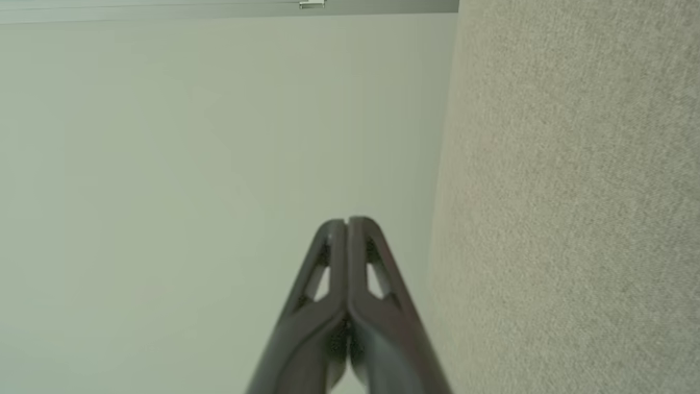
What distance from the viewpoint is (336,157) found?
836mm

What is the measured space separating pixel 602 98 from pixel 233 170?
677 mm

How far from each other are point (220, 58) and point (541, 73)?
56.0 centimetres

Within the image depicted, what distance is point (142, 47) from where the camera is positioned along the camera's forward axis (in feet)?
2.321

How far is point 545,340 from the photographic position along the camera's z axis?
0.282 metres

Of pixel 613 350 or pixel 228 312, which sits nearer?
pixel 613 350

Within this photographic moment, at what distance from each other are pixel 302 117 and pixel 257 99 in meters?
0.074

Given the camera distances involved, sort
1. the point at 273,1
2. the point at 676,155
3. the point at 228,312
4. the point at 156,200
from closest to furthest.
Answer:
the point at 676,155 → the point at 273,1 → the point at 156,200 → the point at 228,312

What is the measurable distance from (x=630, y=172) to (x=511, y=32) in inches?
5.17

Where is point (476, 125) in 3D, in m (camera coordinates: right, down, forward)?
(0.092, -0.052, 0.376)

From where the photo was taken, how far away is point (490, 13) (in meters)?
0.338

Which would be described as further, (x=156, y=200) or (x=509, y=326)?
(x=156, y=200)

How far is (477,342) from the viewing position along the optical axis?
0.396 metres

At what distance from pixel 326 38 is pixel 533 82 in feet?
1.654

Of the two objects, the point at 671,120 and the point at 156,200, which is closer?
the point at 671,120

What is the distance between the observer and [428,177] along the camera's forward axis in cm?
87.4

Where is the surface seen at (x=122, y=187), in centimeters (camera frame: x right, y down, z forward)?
(-37.0, -1.6, 82.0)

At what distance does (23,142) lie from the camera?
0.760 metres

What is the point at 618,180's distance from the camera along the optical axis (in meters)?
0.212

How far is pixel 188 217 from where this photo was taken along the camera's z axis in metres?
0.863

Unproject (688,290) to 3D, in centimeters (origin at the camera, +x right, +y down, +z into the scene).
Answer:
(11.8, 3.3, 18.1)

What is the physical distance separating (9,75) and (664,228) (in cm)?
81.3

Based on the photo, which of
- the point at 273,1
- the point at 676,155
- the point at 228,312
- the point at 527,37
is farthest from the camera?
the point at 228,312
